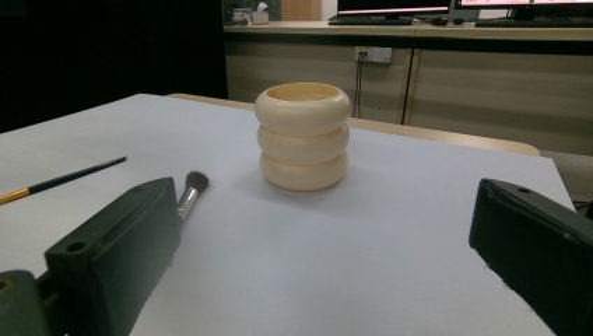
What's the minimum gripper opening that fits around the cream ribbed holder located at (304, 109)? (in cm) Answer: The cream ribbed holder located at (304, 109) measures 9.6 cm across.
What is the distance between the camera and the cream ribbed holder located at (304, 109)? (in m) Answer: The estimated depth of the cream ribbed holder located at (304, 109) from the camera is 0.286 m.
